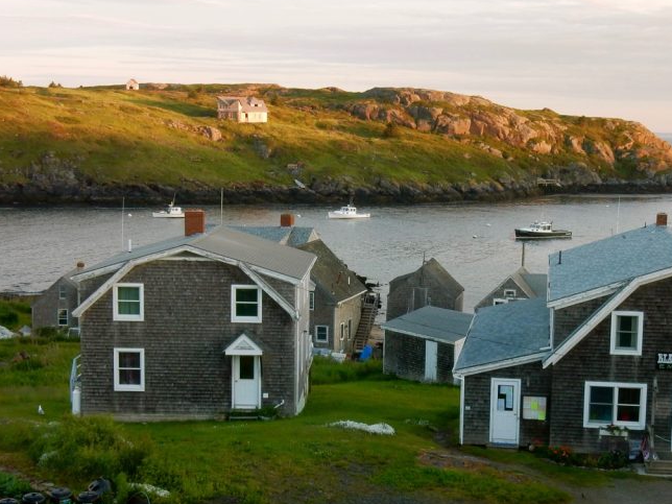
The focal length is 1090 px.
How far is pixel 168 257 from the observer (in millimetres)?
32820

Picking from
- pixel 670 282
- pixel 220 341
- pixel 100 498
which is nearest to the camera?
pixel 100 498

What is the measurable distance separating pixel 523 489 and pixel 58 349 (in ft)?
112

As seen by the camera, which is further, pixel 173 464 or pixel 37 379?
pixel 37 379

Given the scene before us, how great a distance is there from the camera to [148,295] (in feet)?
108

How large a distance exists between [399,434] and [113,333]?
9.33 m

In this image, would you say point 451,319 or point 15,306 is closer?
point 451,319

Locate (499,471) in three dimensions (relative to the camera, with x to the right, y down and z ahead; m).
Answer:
(4.00, 5.38, 26.33)

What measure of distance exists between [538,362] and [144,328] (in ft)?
39.2

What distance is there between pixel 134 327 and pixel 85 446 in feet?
26.4

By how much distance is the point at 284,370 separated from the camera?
109 feet

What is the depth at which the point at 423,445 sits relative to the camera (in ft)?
94.7

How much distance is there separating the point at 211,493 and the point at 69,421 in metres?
6.47

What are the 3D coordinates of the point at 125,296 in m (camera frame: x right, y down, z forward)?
(-6.28, 1.35, 32.91)

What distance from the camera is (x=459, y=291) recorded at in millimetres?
57898

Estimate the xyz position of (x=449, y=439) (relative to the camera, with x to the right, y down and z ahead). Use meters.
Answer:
(3.19, 5.30, 30.37)

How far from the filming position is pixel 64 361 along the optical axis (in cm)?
4966

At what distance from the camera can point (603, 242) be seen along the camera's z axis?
120 feet

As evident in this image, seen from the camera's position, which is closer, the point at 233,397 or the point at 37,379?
the point at 233,397

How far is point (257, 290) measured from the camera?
108ft

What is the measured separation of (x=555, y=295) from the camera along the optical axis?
29139 millimetres

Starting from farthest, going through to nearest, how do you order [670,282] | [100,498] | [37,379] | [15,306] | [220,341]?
1. [15,306]
2. [37,379]
3. [220,341]
4. [670,282]
5. [100,498]

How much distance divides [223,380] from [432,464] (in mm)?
9244
